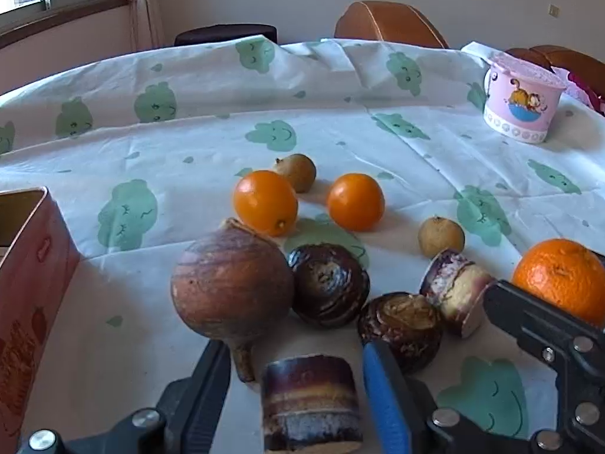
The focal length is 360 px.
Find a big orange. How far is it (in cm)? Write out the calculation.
Position in the image: (265, 199)
Opposite edges: (234, 191), (297, 211)
Size in the image = sqrt((297 - 234)^2 + (211 - 191)^2) = 66 px
Real size ≈ 3.6 cm
Depth = focal length * real size / size in the image = 360 * 3.6 / 66 = 19.6 cm
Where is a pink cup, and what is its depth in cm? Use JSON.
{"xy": [524, 92], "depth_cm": 30.5}
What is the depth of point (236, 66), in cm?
34.3
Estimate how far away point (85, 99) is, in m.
0.301
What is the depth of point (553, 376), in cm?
13.7
